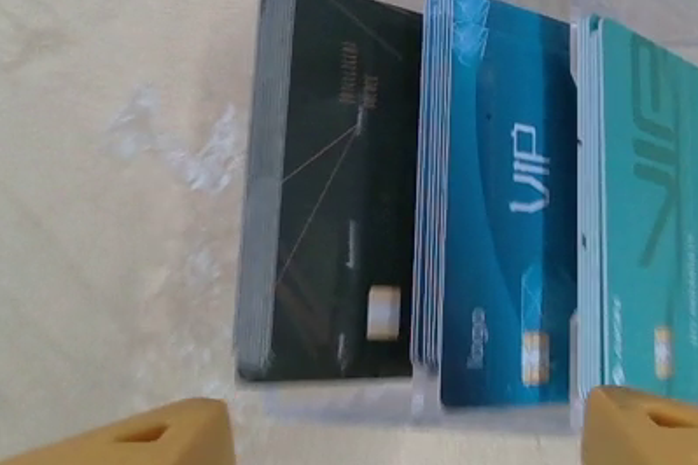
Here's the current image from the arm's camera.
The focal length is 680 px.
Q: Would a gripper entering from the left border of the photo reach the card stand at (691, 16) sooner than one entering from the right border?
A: no
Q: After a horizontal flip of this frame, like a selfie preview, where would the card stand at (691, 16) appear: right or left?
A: left
